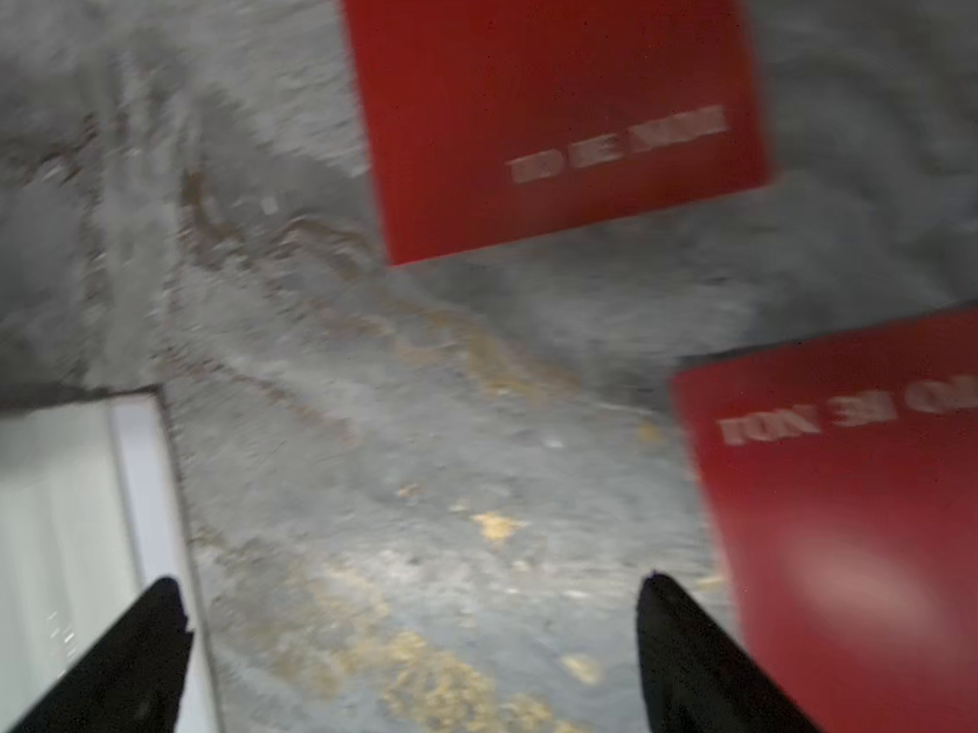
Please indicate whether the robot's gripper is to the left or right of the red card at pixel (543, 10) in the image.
left
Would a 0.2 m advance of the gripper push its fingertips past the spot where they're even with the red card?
yes
